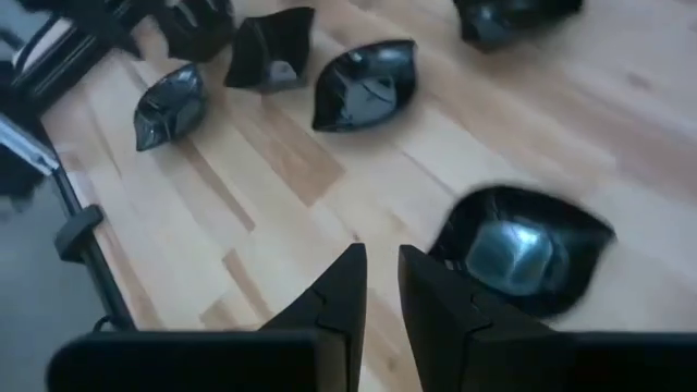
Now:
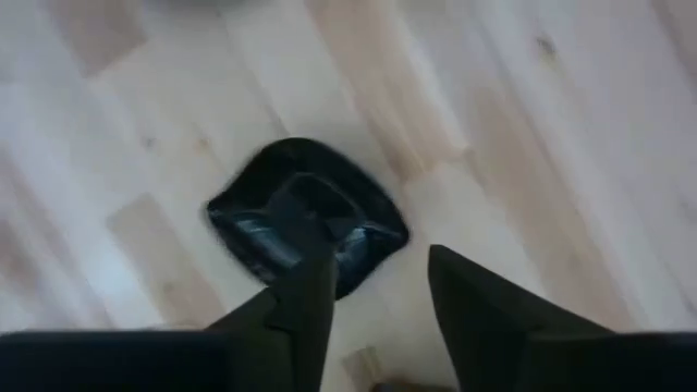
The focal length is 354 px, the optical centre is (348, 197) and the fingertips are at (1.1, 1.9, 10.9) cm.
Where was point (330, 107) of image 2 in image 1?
[492, 169]
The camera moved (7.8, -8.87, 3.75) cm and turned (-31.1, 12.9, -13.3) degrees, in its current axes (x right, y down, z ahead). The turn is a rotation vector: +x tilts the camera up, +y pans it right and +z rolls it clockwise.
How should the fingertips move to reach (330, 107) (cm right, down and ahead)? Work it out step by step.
Match in image 1: (492, 169)
Lens distortion: small
Without the rotation = (492, 169) rotated by (31.1, -12.9, 13.3) degrees = (449, -12)
Parallax in x = 449 - 330 = 119 px
Pixels from centre = 449 - 348 = 101 px
Depth = (focal length * move right - pixels from centre * move ahead) / parallax = (354 * 7.8 - 101 * 3.75) / 119 = (2761.2 - 378.75) / 119 = 2382.45 / 119 = 20.0 cm
Right of the camera = (x - centre x) * depth / focal length = (330 - 348) * 20.0 / 354 = -1.0 cm
Down from the camera = (y - centre y) * depth / focal length = (107 - 197) * 20.0 / 354 = -5.1 cm
From the fingertips = (right, down, depth) - fingertips = (-1.0, -5.1, 20.0) - (1.1, 1.9, 10.9) = (-2.1, -7.0, 9.1) cm
Between the fingers? no
